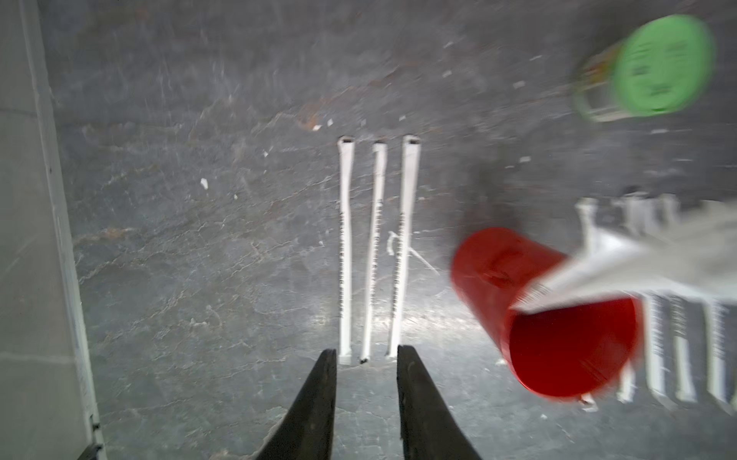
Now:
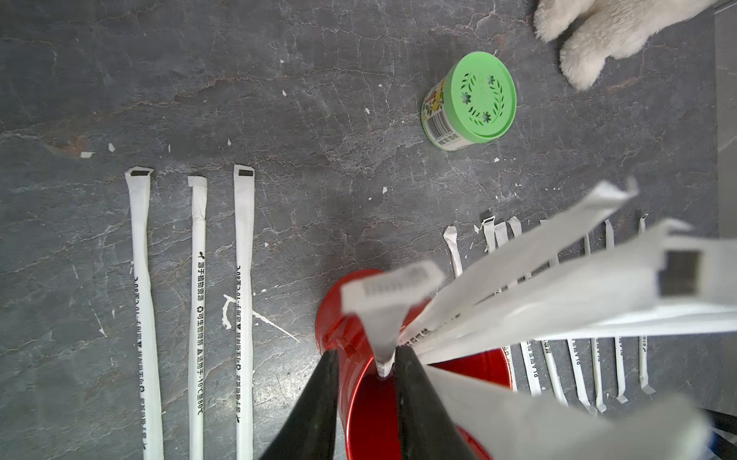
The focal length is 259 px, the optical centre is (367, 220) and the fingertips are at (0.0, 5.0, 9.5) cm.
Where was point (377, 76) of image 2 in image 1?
[534, 48]
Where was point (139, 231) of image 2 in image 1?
[345, 181]
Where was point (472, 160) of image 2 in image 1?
[628, 132]
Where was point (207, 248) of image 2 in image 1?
[383, 197]
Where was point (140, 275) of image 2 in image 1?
[345, 211]
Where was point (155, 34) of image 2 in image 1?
[360, 33]
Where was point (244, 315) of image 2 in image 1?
[404, 247]
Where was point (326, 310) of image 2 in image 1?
[463, 253]
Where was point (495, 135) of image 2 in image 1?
[669, 108]
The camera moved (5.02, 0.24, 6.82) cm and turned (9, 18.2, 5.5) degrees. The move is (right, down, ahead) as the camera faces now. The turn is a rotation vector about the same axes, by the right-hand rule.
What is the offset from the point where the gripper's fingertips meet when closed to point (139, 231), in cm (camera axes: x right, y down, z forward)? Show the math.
In image 1: (345, 181)
Lens distortion: small
With the camera's turn undone = (345, 181) rotated by (-9, -18.2, -5.5) degrees = (255, 227)
Shift in x = 255 - 139 = 116 px
Pixels from centre = 255 - 367 = -112 px
Depth = (focal length * move right - pixels from centre * move ahead) / shift = (259 * 5.02 - (-112) * 6.82) / 116 = (1300.18 - (-763.84)) / 116 = 2064.02 / 116 = 17.8 cm
Right of the camera = (x - centre x) * depth / focal length = (139 - 367) * 17.8 / 259 = -15.7 cm
Down from the camera = (y - centre y) * depth / focal length = (231 - 220) * 17.8 / 259 = 0.8 cm
Offset = (right, down, depth) - fingertips = (-15.7, 0.8, 17.8) - (0.0, 5.0, 9.5) = (-15.7, -4.2, 8.3) cm
Would closing now pinch that exact spot? no
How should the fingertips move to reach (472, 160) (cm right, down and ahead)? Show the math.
In image 1: (628, 132)
Lens distortion: small, but non-square pixels can throw off triangulation
Estimated depth ≈ 27.3 cm
Right of the camera ≈ 11.1 cm
Down from the camera ≈ -5.9 cm
Offset = (right, down, depth) - fingertips = (11.1, -5.9, 27.3) - (0.0, 5.0, 9.5) = (11.1, -10.9, 17.8) cm
Would closing now pinch that exact spot? no
